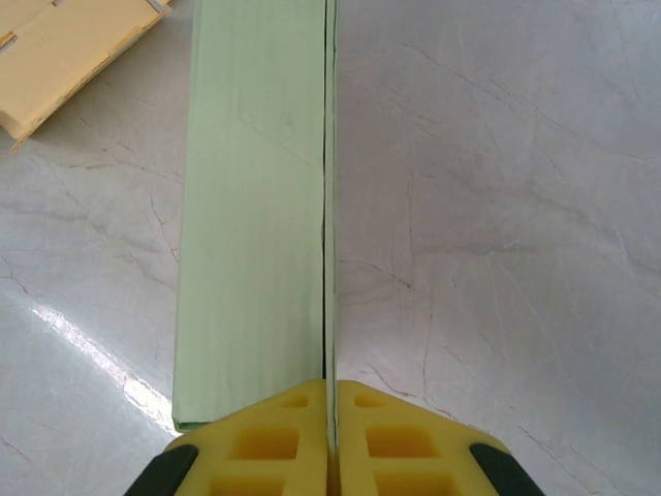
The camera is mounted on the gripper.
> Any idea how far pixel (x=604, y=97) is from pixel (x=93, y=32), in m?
Roughly 0.275 metres in a straight line.
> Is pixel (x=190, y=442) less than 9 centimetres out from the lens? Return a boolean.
True
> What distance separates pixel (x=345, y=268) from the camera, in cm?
It's roughly 20.7 centimetres from the lens.
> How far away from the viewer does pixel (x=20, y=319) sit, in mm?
I'd estimate 202 millimetres.
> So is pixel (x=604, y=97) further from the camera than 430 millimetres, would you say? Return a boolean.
False
